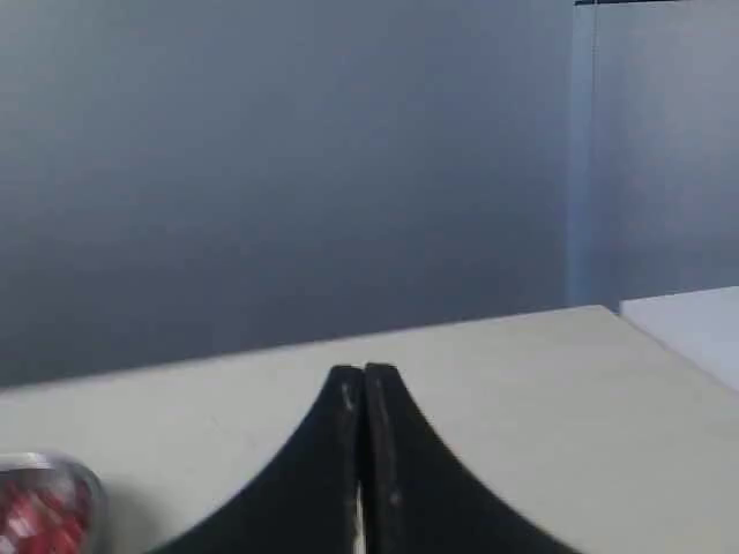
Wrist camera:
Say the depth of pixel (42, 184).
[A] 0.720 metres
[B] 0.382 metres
[A]
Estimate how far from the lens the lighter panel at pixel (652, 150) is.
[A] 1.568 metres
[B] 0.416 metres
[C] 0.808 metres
[C]
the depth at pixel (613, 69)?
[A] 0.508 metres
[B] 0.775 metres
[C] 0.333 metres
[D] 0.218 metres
[B]
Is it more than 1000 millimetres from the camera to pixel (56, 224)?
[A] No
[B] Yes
[A]
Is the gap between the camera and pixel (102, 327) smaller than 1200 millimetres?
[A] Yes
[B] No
[A]
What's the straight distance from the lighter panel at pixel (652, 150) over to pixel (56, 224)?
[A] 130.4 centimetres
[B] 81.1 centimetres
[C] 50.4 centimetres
[B]
